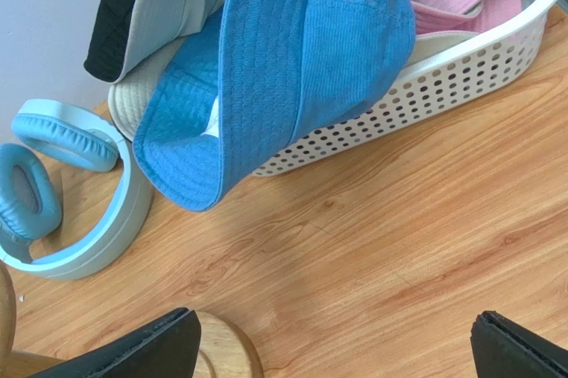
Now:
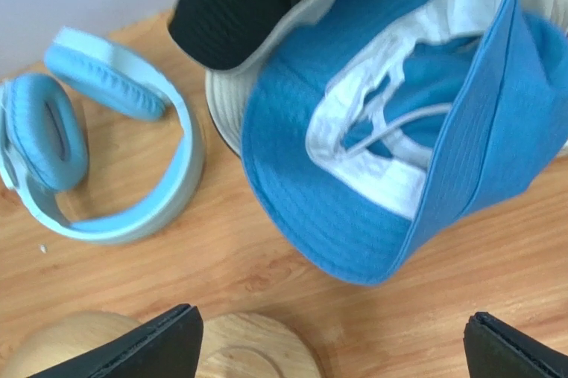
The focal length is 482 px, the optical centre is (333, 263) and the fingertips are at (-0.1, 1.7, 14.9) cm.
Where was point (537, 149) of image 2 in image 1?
[364, 50]
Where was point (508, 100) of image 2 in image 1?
[315, 3]
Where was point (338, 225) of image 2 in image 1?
[206, 170]
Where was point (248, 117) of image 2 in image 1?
[148, 116]
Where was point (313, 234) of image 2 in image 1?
[186, 184]
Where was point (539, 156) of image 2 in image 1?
[371, 58]
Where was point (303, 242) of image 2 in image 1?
[177, 193]
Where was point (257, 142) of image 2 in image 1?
[153, 131]
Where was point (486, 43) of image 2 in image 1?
out of view
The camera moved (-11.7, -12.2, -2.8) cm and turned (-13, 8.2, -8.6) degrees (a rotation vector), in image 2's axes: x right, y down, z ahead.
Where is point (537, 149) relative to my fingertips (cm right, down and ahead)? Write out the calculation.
Match in image 1: (364, 50)
Lens distortion: small
With the camera's turn undone = (364, 50) rotated by (13, -8.2, 8.6) degrees = (339, -93)
Disparity in y = -93 - 149 = -242 px
Pixels from centre = -93 - 263 = -356 px
Depth = (focal length * move down - pixels from centre * move ahead) / disparity = (482 * (-12.2) - (-356) * (-2.8)) / (-242) = (-5880.4 - 996.8) / (-242) = -6877.2 / (-242) = 28.4 cm
Right of the camera = (x - centre x) * depth / focal length = (537 - 333) * 28.4 / 482 = 12.0 cm
Down from the camera = (y - centre y) * depth / focal length = (149 - 263) * 28.4 / 482 = -6.7 cm
Offset = (right, down, depth) - fingertips = (12.0, -6.7, 28.4) - (-0.1, 1.7, 14.9) = (12.1, -8.4, 13.5) cm
Between the fingers? no
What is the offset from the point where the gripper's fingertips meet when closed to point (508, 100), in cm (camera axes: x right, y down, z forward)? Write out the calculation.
Match in image 1: (315, 3)
Lens distortion: small
With the camera's turn undone = (315, 3) rotated by (13, -8.2, 8.6) degrees = (292, -170)
Disparity in y = -170 - 100 = -270 px
Pixels from centre = -170 - 263 = -433 px
Depth = (focal length * move down - pixels from centre * move ahead) / disparity = (482 * (-12.2) - (-433) * (-2.8)) / (-270) = (-5880.4 - 1212.4) / (-270) = -7092.8 / (-270) = 26.3 cm
Right of the camera = (x - centre x) * depth / focal length = (508 - 333) * 26.3 / 482 = 9.5 cm
Down from the camera = (y - centre y) * depth / focal length = (100 - 263) * 26.3 / 482 = -8.9 cm
Offset = (right, down, depth) - fingertips = (9.5, -8.9, 26.3) - (-0.1, 1.7, 14.9) = (9.6, -10.6, 11.4) cm
Between the fingers? no
